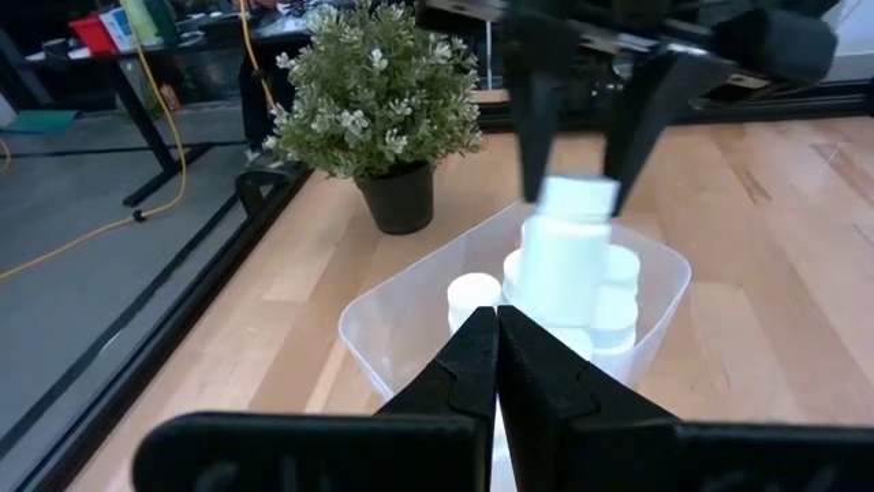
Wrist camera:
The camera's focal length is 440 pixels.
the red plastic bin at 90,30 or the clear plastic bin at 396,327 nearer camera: the clear plastic bin
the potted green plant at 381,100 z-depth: 355 millimeters
